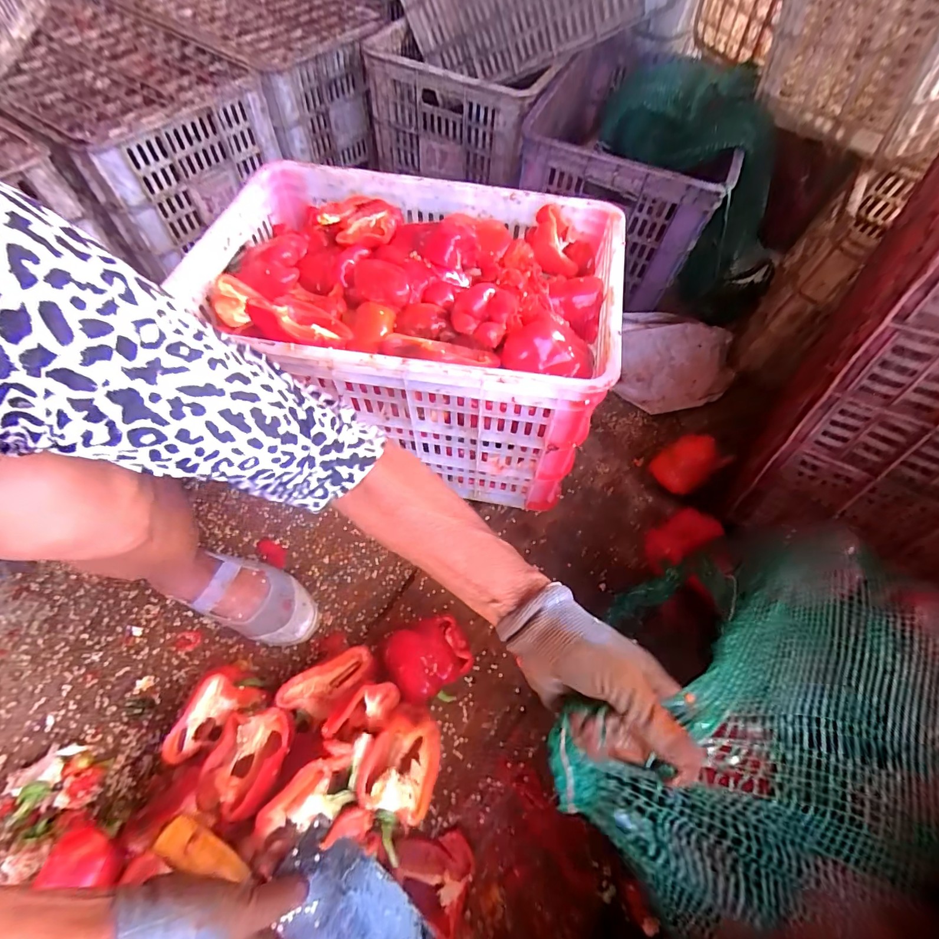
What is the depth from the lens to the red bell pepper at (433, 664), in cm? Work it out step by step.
Edges: (390, 680), (463, 633)
Physical span across the view ≈ 10.8 cm
Span in the image = √((463 - 390)² + (680 - 633)²) = 87 px
Focal length ≈ 430 px
Depth = focal length × physical span / span in the image = 430 × 10.8 / 87 = 53.4 cm
